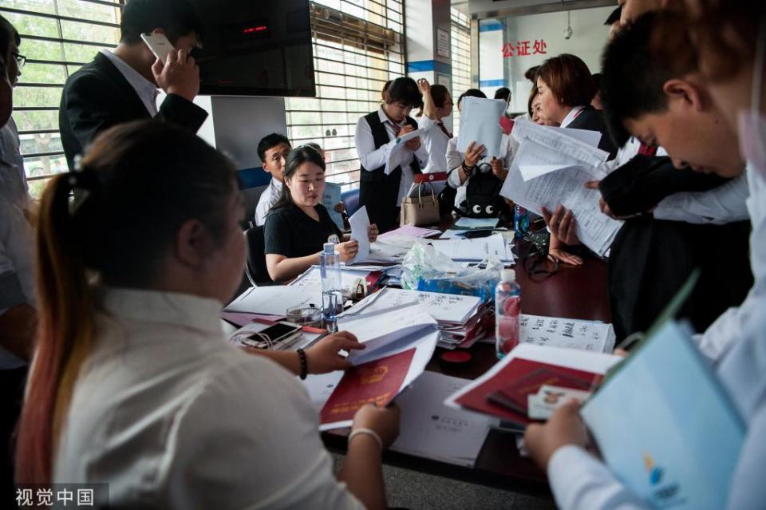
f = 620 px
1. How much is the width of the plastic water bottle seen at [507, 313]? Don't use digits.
six centimetres
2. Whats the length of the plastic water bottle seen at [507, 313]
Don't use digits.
twenty centimetres
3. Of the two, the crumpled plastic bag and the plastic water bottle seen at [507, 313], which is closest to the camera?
the plastic water bottle
